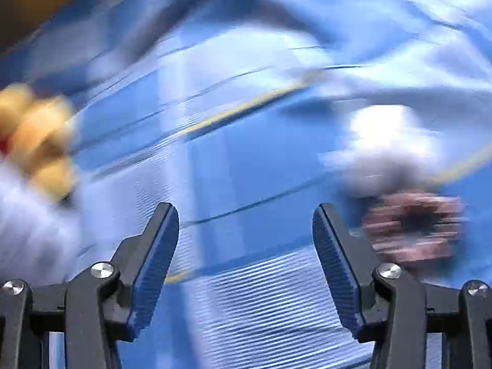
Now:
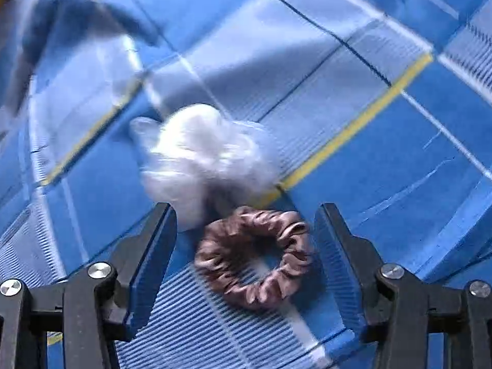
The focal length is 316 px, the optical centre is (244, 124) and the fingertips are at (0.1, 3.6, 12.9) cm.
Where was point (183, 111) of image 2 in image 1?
[374, 108]
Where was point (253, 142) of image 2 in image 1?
[426, 143]
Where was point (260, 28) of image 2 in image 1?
[421, 67]
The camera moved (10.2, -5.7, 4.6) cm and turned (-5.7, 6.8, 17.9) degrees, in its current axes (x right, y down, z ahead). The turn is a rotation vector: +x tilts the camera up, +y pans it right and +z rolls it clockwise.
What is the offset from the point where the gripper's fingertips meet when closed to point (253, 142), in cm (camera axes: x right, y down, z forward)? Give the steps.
In image 1: (426, 143)
Lens distortion: too large to triangulate
Estimated depth: about 18.2 cm
Right of the camera = (x - centre x) * depth / focal length = (253 - 244) * 18.2 / 316 = 0.5 cm
Down from the camera = (y - centre y) * depth / focal length = (142 - 124) * 18.2 / 316 = 1.0 cm
Offset = (right, down, depth) - fingertips = (0.5, 1.0, 18.2) - (0.1, 3.6, 12.9) = (0.4, -2.6, 5.3) cm
Between the fingers? no
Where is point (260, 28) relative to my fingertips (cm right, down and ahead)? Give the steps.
In image 1: (421, 67)
Lens distortion: too large to triangulate
Estimated depth: about 24.1 cm
Right of the camera: about 1.2 cm
Down from the camera: about -7.6 cm
Offset = (right, down, depth) - fingertips = (1.2, -7.6, 24.1) - (0.1, 3.6, 12.9) = (1.1, -11.2, 11.2) cm
Between the fingers? no
